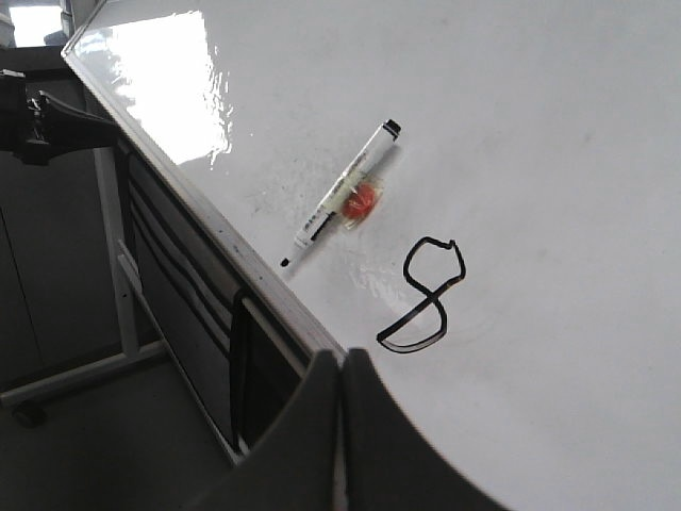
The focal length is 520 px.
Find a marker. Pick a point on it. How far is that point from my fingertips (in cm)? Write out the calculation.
Where the fingertips would meet: pixel (347, 385), depth ≈ 11.7 cm
Marker: pixel (386, 133), depth ≈ 40.4 cm
Ahead = object depth - fingertip depth = 40.4 - 11.7 = 28.7 cm
Right of the fingertips ≈ 3.2 cm
Down from the fingertips ≈ -11.8 cm
Distance = √(ahead² + right² + down²) = √(28.7² + 3.2² + (-11.8)²) = 31.2 cm
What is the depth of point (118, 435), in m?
1.226
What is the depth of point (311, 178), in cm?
44.9
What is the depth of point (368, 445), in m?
0.082
